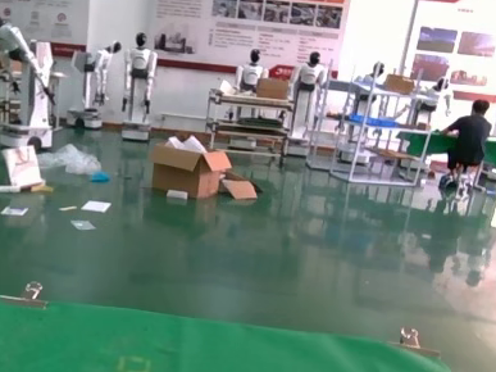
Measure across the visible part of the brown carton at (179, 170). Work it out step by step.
Actual span ≈ 58.6 cm
Edge pixels: (153, 167), (221, 176)
Apparent span = √((221 − 153)² + (176 − 167)²) = 69 px
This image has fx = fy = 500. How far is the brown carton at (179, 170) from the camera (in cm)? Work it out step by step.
Depth = focal length × actual span / apparent span = 500 × 58.6 / 69 = 424.6 cm
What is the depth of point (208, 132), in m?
6.966
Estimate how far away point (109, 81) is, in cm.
728.7
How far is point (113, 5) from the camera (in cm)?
686.3
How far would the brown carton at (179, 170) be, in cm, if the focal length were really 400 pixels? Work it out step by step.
Depth = focal length × actual span / apparent span = 400 × 58.6 / 69 = 339.7 cm
